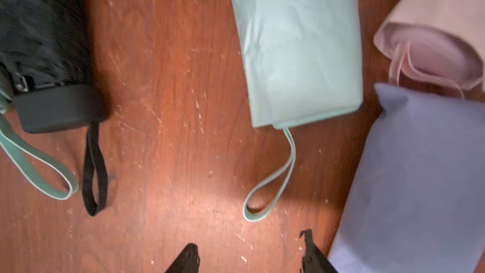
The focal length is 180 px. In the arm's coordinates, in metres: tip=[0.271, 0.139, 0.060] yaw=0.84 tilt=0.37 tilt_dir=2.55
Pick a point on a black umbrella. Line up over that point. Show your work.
Black umbrella: at (44, 53)
Where the gripper would land: (258, 214)
Offset right in the image ≈ -0.137 m
Offset up in the image ≈ 0.104 m
Image right, in the arm's axes = (cos(yaw), sin(yaw)) = (cos(0.84), sin(0.84)) = (0.667, 0.745)
Image up, in the arm's axes = (-sin(yaw), cos(yaw)) = (-0.745, 0.667)
Move = offset right × image right + offset up × image up = -0.137 × (0.667, 0.745) + 0.104 × (-0.745, 0.667) = (-0.169, -0.033) m
Target = tip + move = (0.271, 0.139) + (-0.169, -0.033) = (0.102, 0.106) m
Distance to move = √((-0.169)² + (-0.033)²) = 0.172 m
Lined up before moving (within 0.02 m)? 0.172 ≥ 0.02, so no
